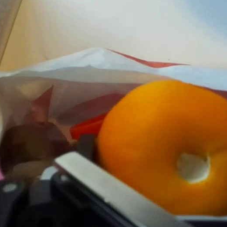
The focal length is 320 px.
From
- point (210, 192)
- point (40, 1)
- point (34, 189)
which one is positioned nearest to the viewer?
point (34, 189)

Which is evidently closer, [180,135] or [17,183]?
[17,183]

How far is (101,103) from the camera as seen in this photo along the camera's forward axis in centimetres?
22.7

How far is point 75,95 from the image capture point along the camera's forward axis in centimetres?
22.3

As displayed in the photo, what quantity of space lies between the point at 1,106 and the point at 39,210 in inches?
3.59

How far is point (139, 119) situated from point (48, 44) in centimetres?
14.9

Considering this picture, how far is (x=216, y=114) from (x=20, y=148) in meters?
0.114

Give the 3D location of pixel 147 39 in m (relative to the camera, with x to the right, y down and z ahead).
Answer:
(0.026, -0.057, 0.241)

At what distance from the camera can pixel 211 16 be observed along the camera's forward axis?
231 mm

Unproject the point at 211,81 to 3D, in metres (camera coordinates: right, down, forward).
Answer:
(0.054, -0.018, 0.174)

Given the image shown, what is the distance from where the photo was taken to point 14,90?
0.191 m

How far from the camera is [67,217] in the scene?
11.3 centimetres

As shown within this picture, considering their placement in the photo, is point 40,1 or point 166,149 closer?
point 166,149

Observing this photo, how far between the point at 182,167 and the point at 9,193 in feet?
0.240

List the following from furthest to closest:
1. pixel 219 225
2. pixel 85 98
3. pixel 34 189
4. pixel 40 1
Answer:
pixel 40 1 > pixel 85 98 > pixel 34 189 > pixel 219 225

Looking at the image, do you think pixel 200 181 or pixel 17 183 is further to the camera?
pixel 200 181

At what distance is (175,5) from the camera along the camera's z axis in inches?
9.30

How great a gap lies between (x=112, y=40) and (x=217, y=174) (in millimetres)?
145

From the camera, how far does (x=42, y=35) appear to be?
0.258m

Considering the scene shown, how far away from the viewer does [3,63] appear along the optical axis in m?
0.265

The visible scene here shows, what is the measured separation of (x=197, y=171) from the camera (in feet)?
0.454

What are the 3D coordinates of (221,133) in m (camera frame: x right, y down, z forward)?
(0.046, 0.008, 0.137)

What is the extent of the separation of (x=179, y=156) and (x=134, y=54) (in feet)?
0.402
